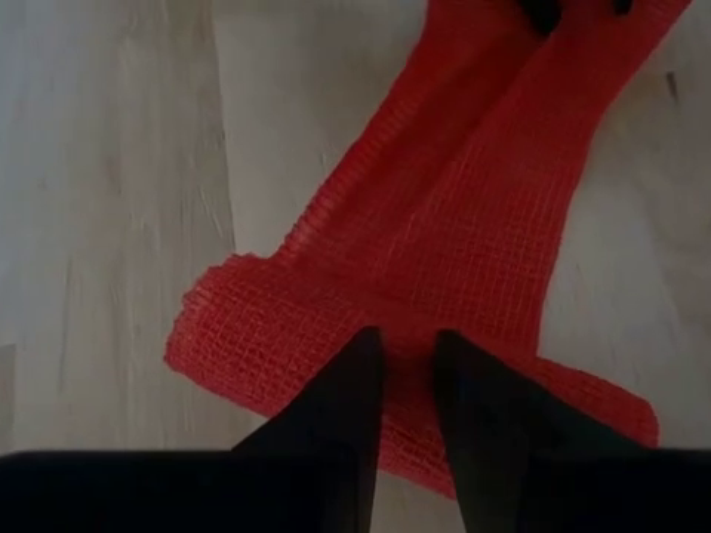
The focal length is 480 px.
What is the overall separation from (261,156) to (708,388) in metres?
0.141

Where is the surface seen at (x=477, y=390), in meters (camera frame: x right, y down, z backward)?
(0.019, 0.020, -0.076)

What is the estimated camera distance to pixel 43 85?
0.187m

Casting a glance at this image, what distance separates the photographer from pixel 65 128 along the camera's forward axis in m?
0.179

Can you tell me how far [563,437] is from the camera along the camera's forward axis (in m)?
0.060

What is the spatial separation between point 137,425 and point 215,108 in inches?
4.18

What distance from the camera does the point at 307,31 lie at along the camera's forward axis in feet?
0.545

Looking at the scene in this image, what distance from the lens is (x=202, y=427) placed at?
13.9cm

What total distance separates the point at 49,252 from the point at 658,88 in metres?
0.201

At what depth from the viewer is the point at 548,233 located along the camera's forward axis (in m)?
0.129

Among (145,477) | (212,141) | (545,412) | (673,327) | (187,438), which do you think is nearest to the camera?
(145,477)

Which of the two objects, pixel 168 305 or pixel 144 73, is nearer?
pixel 168 305

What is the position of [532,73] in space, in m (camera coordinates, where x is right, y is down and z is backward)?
(0.054, -0.059, -0.144)

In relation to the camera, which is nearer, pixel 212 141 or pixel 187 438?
pixel 187 438

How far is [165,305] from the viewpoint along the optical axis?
15.2 cm

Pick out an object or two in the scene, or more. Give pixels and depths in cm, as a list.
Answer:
- bandage (480, 222): 13.1 cm

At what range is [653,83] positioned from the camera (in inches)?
5.38

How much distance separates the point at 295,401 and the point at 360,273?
0.200ft
